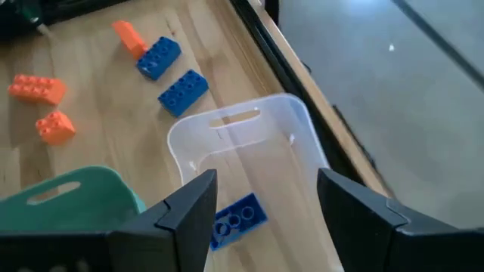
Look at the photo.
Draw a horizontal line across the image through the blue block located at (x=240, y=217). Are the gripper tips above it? Yep.
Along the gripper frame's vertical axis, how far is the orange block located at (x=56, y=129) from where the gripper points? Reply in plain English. Move the gripper 4.6 centimetres down.
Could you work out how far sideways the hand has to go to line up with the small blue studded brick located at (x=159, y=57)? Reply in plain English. 13.7 centimetres left.
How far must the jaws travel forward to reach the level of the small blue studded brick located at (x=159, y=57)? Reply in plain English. 27.6 centimetres more.
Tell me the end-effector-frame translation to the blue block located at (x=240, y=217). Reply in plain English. Go 1.6 centimetres left, 11.5 centimetres down and 11.6 centimetres forward.
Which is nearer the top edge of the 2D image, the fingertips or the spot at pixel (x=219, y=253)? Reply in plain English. The fingertips are closer to the top edge than the spot at pixel (x=219, y=253).
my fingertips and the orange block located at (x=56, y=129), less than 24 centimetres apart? nope
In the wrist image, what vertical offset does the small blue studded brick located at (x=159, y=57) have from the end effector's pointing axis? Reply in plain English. 3.9 centimetres up relative to the gripper axis.
